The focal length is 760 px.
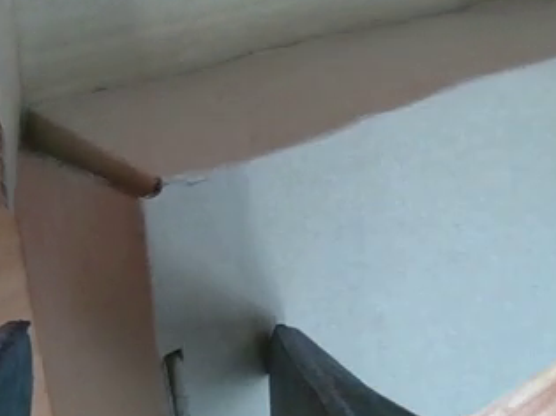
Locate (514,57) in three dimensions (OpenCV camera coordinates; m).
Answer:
(0.053, -0.034, 0.187)

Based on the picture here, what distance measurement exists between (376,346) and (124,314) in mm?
61

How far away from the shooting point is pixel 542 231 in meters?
0.203

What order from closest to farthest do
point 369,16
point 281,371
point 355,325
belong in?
point 281,371, point 355,325, point 369,16

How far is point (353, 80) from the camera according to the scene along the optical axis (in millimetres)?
168

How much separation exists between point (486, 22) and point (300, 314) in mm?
108

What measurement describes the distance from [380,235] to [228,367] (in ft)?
0.140

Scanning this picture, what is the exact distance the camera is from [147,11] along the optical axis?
0.162 m

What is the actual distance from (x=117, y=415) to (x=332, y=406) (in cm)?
6.4

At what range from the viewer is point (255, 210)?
136mm

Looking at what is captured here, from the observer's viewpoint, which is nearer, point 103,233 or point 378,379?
point 103,233

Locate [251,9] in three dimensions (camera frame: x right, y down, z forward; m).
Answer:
(-0.007, -0.046, 0.180)

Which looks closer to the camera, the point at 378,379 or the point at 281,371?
the point at 281,371

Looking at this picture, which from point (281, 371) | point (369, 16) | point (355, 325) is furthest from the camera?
point (369, 16)

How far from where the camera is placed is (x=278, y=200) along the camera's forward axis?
0.456 feet

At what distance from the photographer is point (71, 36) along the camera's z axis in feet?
0.498

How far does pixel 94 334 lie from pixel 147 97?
0.161ft

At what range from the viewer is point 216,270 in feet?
0.440

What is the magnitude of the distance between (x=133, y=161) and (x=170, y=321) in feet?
0.093

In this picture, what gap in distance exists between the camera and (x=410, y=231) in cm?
16.7

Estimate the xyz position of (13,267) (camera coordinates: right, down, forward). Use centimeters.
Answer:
(-5.9, 1.3, 16.2)

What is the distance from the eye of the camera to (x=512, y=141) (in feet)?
0.604
